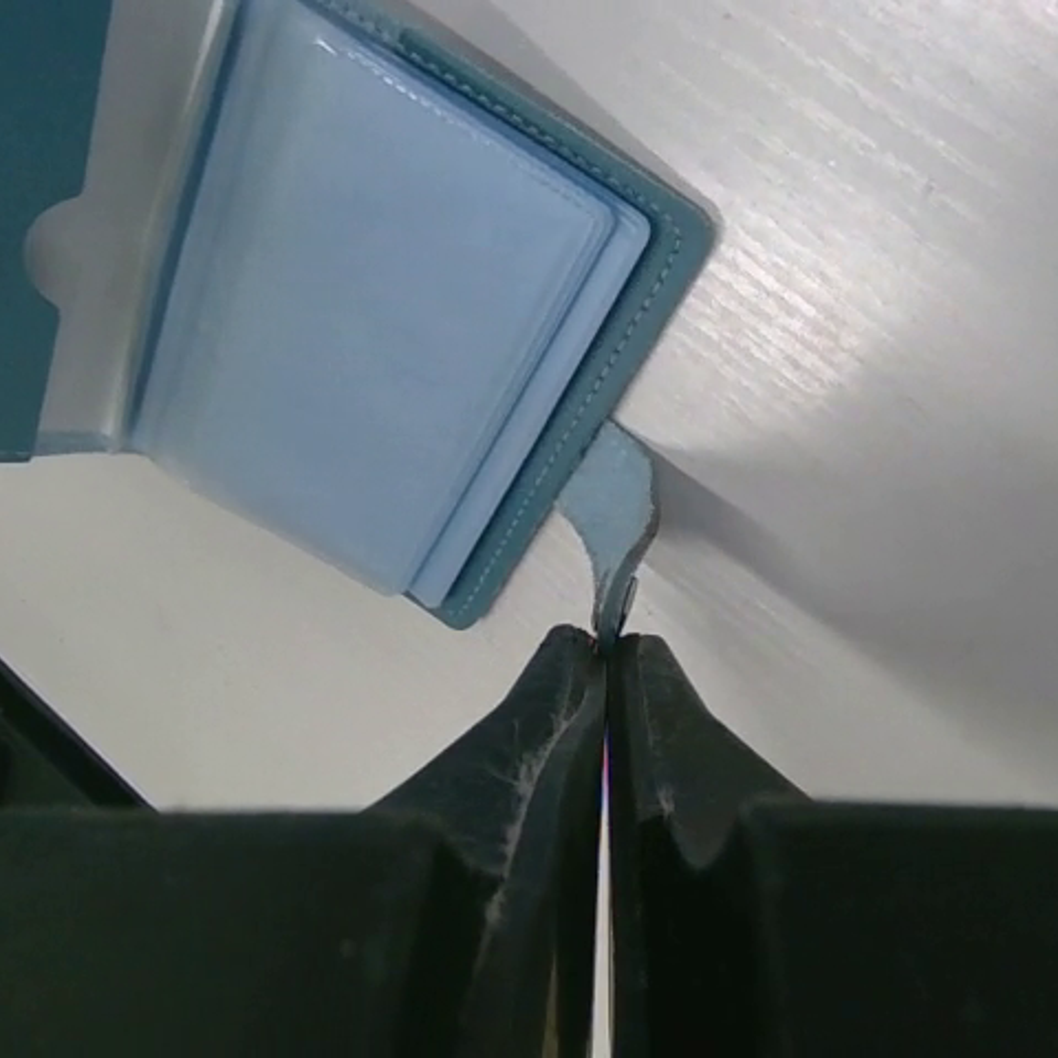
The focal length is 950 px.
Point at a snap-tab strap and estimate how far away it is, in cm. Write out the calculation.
Location: (618, 503)
Edges: (565, 518), (647, 546)
Size in the image = sqrt((647 - 565)^2 + (546 - 518)^2) = 87 px
Real size ≈ 1.7 cm
Distance = focal length * real size / size in the image = 950 * 1.7 / 87 = 18.6 cm
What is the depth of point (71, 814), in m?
0.034
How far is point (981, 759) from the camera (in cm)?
16.8
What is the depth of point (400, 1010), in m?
0.030
